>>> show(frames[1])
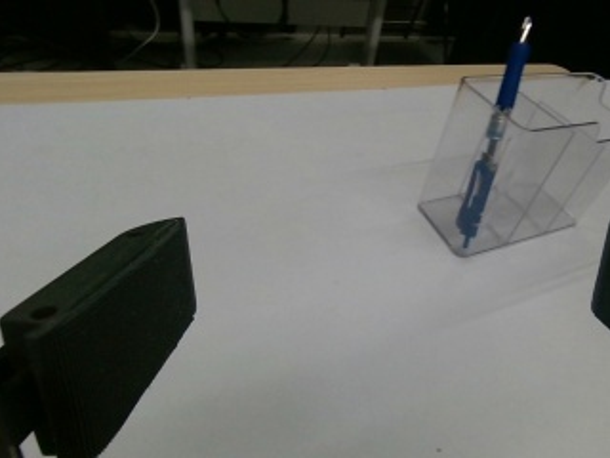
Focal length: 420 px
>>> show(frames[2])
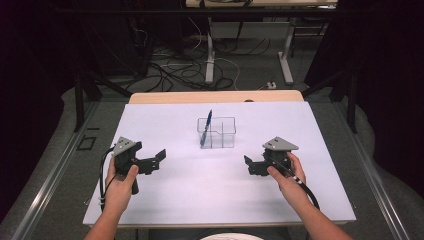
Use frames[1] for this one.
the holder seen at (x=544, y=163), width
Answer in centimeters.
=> 16.2 cm
